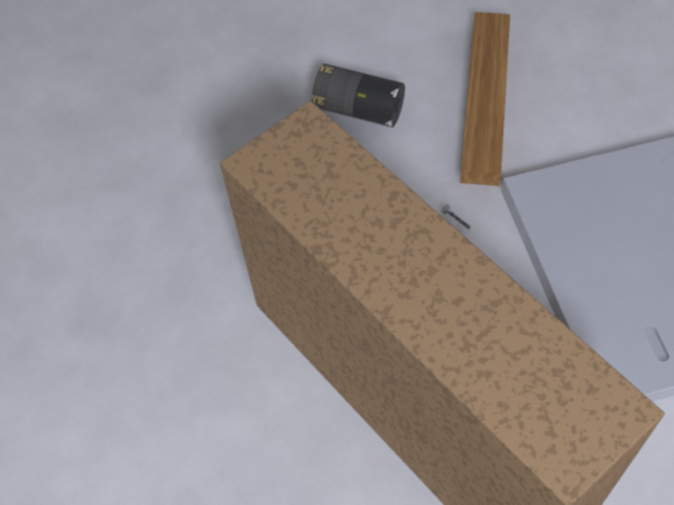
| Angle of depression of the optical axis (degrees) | 59 |
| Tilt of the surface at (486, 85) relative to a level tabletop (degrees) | 0 |
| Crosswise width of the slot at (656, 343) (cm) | 0.8 |
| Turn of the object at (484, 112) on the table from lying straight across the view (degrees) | 82 |
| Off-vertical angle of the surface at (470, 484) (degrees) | 0 |
